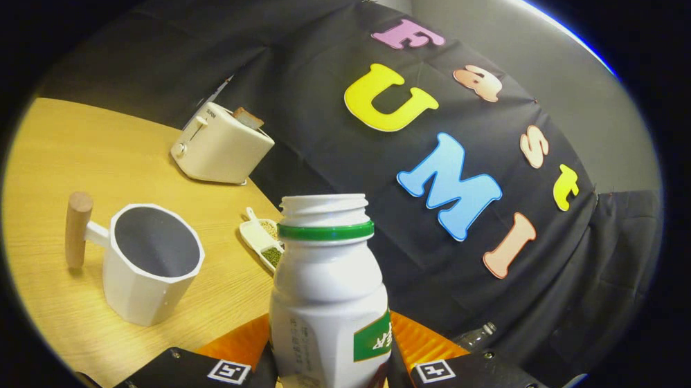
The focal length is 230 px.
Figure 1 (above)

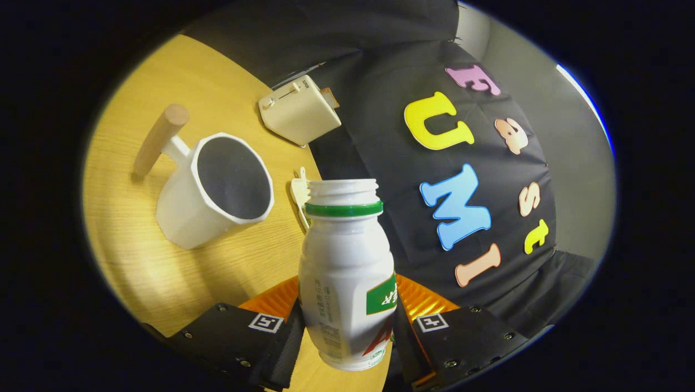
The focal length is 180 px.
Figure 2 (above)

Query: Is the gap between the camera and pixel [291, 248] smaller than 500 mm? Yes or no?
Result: yes
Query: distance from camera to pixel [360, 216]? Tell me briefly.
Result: Estimated at 83 mm.
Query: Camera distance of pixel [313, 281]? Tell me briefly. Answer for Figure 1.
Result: Maybe 76 mm.
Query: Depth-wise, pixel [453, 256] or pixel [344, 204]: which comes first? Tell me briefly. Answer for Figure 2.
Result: It's pixel [344, 204].
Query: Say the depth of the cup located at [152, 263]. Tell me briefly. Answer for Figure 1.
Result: Maybe 134 mm.
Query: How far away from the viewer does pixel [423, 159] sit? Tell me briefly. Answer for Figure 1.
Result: Depth: 687 mm.
